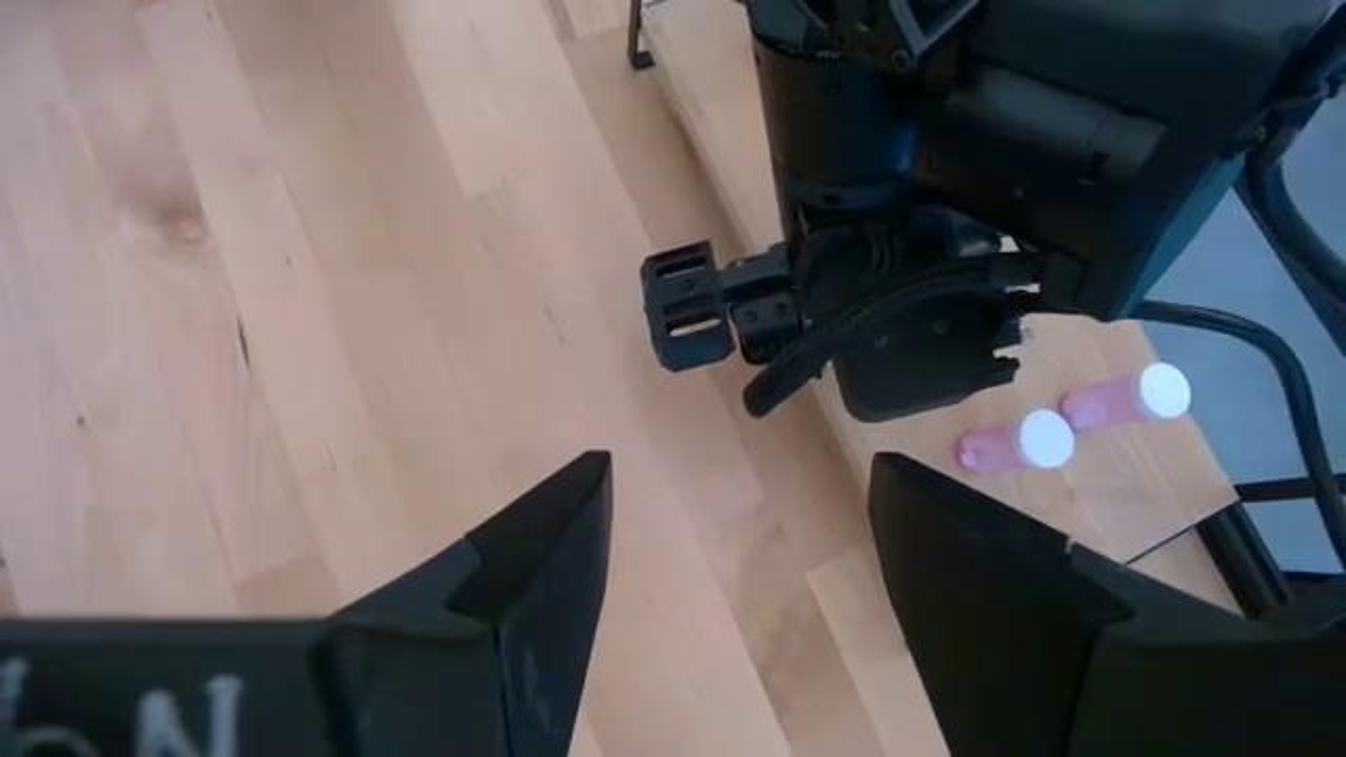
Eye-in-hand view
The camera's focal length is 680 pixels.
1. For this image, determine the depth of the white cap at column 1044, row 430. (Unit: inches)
About 12.1 in from the camera.
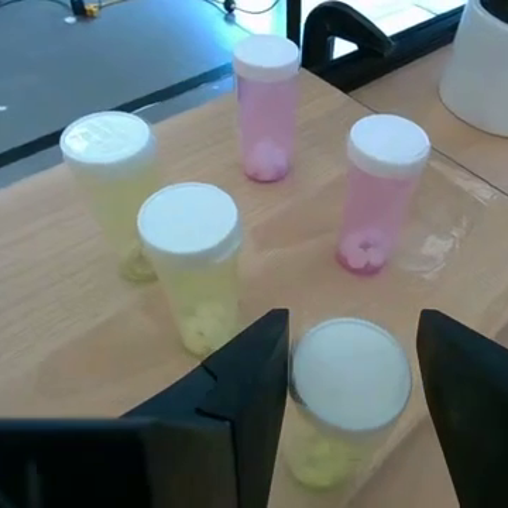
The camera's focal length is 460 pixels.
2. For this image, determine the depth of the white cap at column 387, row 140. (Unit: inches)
About 5.9 in from the camera.
